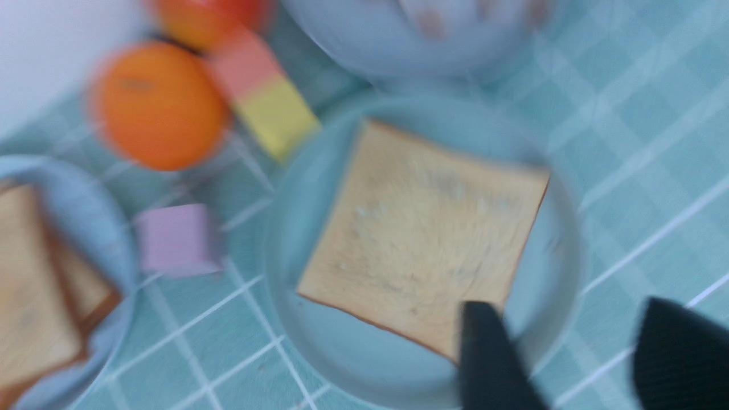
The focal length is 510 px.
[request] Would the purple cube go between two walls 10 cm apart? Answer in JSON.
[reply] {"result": true}
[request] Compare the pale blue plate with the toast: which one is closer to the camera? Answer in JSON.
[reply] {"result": "toast"}
